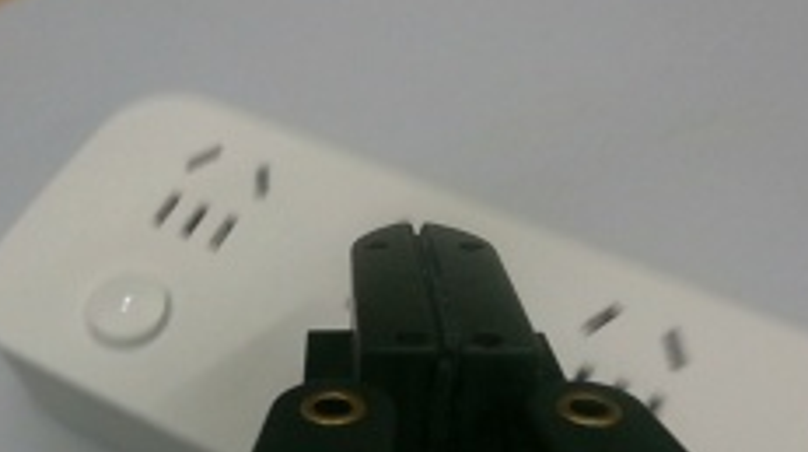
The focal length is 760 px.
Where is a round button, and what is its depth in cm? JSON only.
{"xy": [124, 306], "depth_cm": 13.7}
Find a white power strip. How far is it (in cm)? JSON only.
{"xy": [166, 275], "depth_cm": 14.2}
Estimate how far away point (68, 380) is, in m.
0.133
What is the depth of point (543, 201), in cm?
18.9
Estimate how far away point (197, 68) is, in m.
0.211
